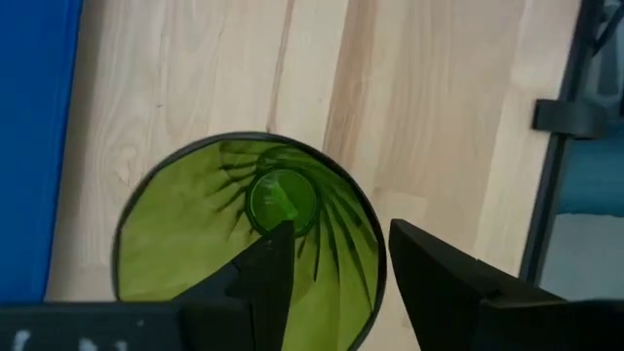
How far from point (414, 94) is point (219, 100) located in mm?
160

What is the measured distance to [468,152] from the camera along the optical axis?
0.27m

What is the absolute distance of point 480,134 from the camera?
0.26 meters

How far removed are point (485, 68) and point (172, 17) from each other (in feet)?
0.84

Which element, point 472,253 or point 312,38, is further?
point 472,253

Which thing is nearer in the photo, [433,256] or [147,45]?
[433,256]

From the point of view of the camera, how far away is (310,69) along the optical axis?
255 mm

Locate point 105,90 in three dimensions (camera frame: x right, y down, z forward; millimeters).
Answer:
(-169, -71, 253)

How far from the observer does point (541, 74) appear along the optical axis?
261 millimetres

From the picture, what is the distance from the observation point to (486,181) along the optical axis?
0.879ft

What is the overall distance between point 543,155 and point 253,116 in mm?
247

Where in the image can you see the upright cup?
[248, 239]

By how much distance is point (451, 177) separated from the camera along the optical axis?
26.7 centimetres

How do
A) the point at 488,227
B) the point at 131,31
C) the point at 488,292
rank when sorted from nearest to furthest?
the point at 488,292 < the point at 131,31 < the point at 488,227

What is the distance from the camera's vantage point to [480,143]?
265 mm

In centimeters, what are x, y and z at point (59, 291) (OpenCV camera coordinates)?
(-21.7, 9.6, 26.6)

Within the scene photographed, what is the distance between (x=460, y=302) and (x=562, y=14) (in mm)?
305

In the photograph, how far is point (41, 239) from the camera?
255mm
